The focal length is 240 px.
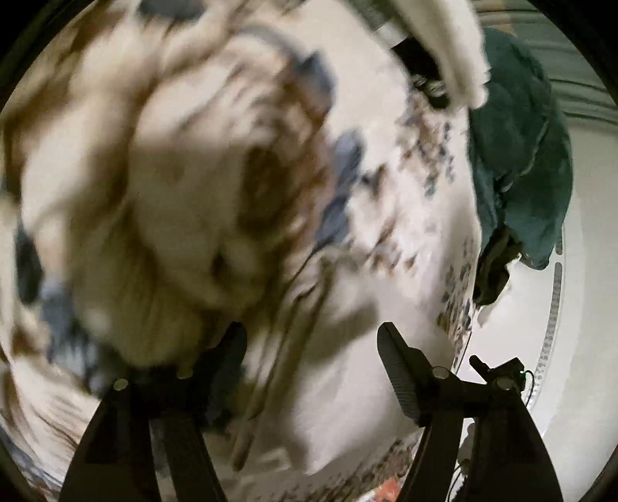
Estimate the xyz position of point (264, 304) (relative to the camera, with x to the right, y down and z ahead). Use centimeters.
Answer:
(-2.7, 2.7, 13.5)

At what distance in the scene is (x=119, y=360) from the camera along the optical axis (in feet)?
0.253

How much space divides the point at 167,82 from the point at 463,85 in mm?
318

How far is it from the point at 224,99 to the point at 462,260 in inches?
18.25

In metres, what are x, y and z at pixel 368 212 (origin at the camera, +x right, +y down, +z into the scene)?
(0.049, -0.039, 0.192)

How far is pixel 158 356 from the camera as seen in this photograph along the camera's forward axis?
9.2 cm

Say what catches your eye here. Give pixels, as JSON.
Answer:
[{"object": "white garment", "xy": [347, 394]}, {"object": "dark green cloth", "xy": [517, 154]}]

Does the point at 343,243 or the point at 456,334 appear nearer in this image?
the point at 343,243

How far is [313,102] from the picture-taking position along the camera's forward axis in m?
0.140

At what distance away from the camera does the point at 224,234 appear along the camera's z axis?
0.114 metres

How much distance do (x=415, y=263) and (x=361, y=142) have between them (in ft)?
0.502

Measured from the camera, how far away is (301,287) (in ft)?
0.492

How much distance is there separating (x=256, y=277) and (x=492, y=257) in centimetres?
66.4

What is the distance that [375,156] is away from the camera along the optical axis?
192 millimetres

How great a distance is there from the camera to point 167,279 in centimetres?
9.6

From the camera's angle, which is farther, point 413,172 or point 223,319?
point 413,172

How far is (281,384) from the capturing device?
0.143m

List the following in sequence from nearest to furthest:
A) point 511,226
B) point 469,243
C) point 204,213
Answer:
1. point 204,213
2. point 469,243
3. point 511,226
